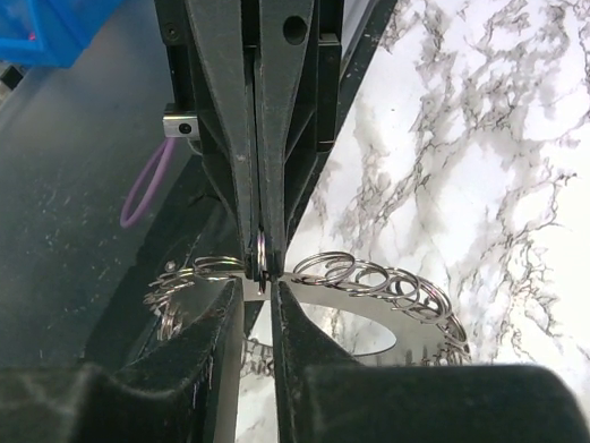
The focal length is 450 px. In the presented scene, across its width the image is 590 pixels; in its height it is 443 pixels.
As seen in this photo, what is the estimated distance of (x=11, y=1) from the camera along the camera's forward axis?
677 mm

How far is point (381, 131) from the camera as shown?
466 mm

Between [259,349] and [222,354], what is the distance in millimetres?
300

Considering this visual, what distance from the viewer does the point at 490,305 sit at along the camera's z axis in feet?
1.159

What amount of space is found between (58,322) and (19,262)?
10.9cm

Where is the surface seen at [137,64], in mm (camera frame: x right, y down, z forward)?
(-224, -224, 627)

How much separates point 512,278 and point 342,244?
0.466 feet

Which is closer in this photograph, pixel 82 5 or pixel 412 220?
pixel 412 220

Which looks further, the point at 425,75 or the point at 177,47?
the point at 425,75

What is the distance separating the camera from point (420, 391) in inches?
1.31

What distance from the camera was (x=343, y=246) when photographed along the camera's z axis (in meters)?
0.410

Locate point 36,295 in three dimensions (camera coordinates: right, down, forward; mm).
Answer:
(-280, 80, 465)

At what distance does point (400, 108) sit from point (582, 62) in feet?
0.580

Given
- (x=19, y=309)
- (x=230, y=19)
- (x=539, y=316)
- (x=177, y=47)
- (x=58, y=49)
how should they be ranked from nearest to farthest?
(x=230, y=19) < (x=177, y=47) < (x=539, y=316) < (x=19, y=309) < (x=58, y=49)

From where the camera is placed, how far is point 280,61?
147 millimetres

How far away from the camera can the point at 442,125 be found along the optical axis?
45.1 cm

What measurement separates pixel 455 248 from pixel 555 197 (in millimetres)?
95

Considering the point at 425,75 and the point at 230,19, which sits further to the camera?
the point at 425,75

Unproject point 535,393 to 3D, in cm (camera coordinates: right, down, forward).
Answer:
(1.8, 1.3, 3.3)

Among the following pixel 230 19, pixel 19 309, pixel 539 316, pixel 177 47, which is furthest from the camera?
pixel 19 309

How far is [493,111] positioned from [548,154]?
69 millimetres

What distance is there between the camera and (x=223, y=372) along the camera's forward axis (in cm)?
9.1

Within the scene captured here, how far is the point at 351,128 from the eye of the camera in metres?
0.477
